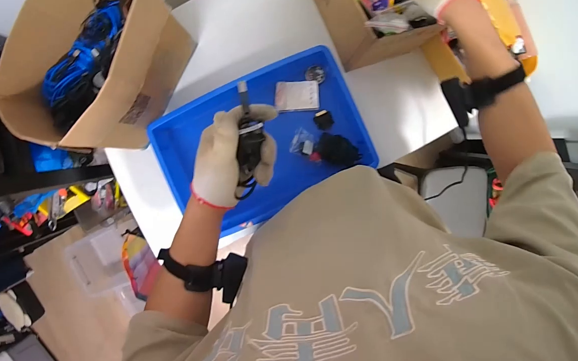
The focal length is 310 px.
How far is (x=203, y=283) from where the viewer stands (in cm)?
39.1

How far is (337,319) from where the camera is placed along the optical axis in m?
0.241

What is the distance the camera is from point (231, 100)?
2.180ft

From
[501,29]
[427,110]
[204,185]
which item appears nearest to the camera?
[204,185]

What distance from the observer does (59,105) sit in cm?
46.6

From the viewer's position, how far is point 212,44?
0.682m

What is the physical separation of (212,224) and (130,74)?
0.864ft

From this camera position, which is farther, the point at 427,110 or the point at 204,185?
the point at 427,110

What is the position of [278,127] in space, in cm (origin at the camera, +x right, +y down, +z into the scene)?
(-2.3, -11.7, 68.0)

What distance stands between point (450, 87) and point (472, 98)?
40 mm

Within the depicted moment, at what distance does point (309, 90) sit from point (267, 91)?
95 millimetres

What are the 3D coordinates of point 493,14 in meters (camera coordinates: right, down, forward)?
(0.420, -0.326, 0.460)

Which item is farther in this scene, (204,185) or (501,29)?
(501,29)

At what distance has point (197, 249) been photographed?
14.68 inches

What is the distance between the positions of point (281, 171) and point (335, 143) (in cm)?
13.5

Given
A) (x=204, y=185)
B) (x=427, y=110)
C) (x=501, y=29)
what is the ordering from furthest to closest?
(x=427, y=110)
(x=501, y=29)
(x=204, y=185)

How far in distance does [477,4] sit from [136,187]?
2.556ft

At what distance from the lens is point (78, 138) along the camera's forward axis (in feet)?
1.266

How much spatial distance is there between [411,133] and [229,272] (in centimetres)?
53.2

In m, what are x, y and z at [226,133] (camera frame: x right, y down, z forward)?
(-0.066, -0.049, 0.319)

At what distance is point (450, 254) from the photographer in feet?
0.810

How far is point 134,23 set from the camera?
0.362 meters
